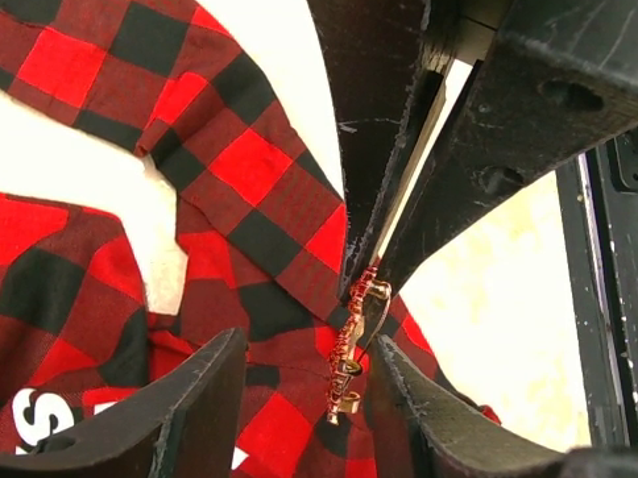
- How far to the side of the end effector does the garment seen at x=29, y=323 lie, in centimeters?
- Probably 14.4 centimeters to the left.
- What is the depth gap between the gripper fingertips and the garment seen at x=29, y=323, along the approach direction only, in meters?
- 0.067 meters ahead.
